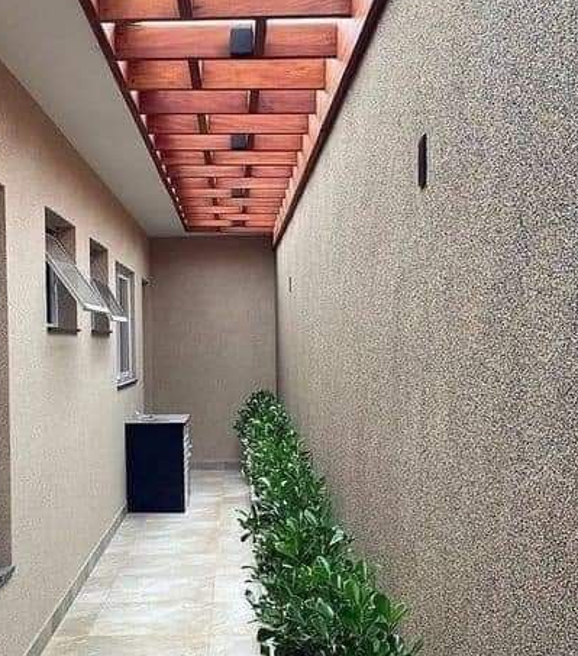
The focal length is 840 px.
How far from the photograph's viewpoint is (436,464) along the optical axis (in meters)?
1.93

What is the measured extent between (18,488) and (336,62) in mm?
2393

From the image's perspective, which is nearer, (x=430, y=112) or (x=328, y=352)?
(x=430, y=112)

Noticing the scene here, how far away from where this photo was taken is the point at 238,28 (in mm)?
3430

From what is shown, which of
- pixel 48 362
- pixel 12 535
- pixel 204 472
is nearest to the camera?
pixel 12 535

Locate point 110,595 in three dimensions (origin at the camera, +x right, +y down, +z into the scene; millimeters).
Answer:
(-1130, 1700, 5279)

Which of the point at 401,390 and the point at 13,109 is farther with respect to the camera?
the point at 13,109

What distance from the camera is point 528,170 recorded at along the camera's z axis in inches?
51.7

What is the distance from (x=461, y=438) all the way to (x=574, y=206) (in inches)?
27.2

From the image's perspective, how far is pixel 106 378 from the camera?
6.55 metres

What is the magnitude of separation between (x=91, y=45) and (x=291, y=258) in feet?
12.6

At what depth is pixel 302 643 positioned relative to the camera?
7.29 feet

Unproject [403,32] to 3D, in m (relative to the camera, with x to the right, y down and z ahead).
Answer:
(0.31, -0.80, 2.29)

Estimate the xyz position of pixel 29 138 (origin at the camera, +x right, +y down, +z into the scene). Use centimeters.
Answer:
(-128, -94, 412)

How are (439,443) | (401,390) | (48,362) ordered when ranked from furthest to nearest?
(48,362) > (401,390) > (439,443)

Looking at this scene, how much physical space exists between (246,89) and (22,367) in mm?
1675

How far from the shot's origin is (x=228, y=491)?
9001mm

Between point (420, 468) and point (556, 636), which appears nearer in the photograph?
point (556, 636)

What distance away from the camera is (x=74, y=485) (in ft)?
17.4

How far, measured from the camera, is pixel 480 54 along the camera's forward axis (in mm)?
1569

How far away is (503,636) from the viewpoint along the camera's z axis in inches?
57.3

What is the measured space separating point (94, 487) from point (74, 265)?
1753mm

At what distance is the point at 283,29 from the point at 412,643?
7.99ft
